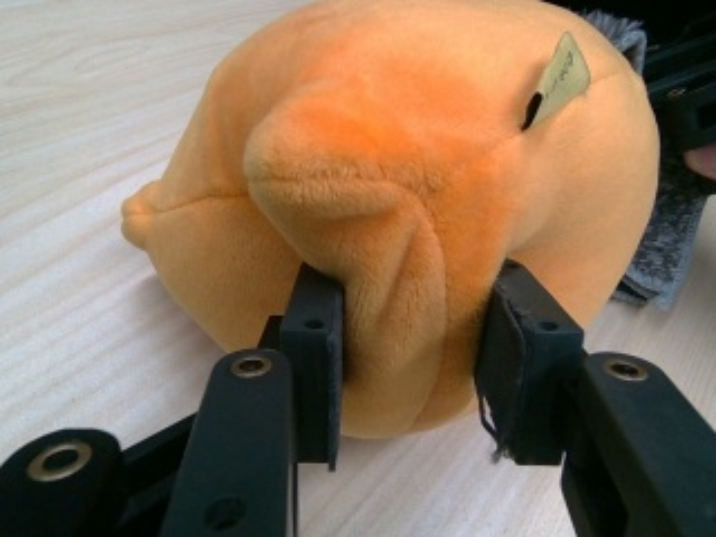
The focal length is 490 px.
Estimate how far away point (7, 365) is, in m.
0.14
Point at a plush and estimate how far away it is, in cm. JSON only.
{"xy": [361, 166], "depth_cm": 7.9}
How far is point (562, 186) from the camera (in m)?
0.10
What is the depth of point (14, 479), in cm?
5.4
